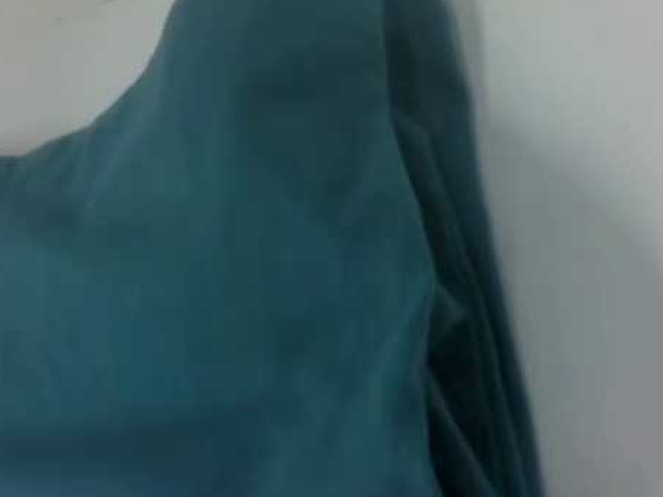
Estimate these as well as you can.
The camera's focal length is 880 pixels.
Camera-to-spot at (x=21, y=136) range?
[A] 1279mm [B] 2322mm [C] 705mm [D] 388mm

[D]

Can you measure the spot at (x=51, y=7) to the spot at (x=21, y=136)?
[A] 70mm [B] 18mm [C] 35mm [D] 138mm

[A]

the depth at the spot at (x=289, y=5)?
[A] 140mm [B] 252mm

[B]

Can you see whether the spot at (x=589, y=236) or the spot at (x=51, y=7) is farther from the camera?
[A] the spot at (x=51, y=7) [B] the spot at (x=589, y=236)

[A]

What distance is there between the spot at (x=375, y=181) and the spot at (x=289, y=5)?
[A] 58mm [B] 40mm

[A]

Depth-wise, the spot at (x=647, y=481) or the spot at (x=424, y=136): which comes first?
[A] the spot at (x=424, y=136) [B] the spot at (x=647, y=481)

[B]

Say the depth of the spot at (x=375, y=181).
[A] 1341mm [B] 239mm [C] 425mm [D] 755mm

[B]

